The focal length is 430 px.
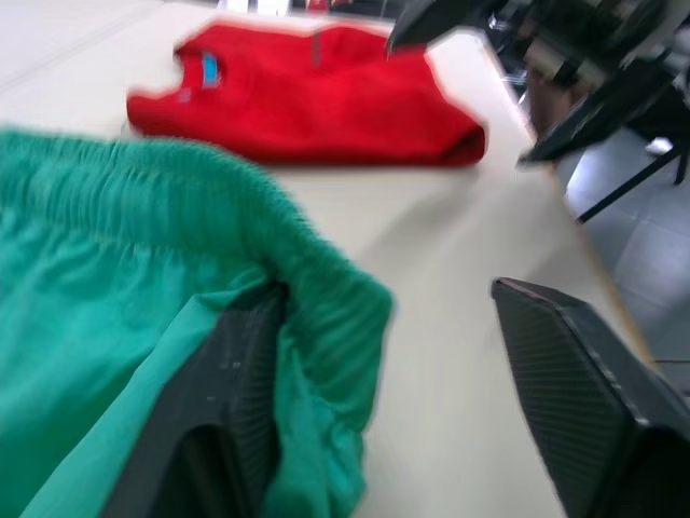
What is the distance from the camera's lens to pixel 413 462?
0.124 meters

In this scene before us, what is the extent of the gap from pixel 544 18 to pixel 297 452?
0.214 m

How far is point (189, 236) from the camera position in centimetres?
10.6

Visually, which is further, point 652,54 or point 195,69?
point 195,69

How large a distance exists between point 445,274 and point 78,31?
39.9 cm

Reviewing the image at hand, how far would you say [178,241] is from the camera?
107 mm

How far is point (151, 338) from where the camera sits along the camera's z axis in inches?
3.91

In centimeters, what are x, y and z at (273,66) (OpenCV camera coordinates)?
(-5.2, -14.1, 31.3)

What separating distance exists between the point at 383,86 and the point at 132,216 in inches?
9.39

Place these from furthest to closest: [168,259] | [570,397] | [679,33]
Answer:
[679,33] > [168,259] > [570,397]

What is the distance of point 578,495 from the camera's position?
65mm

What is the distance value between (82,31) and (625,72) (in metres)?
0.427

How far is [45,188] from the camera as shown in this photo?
12.0cm

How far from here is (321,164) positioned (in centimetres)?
26.2

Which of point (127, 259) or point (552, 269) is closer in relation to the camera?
point (127, 259)

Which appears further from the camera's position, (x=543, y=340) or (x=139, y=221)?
(x=139, y=221)

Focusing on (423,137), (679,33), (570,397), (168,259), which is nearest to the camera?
(570,397)

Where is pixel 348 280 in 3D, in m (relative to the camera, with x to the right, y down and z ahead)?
(0.001, 0.004, 0.087)

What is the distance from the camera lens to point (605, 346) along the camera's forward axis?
0.210 ft

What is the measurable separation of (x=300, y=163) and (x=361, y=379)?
0.194 metres

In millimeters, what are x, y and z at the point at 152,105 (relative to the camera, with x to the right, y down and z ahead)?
(-112, -90, 248)

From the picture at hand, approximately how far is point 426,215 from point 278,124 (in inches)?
4.27

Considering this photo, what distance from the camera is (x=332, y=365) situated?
0.282 feet
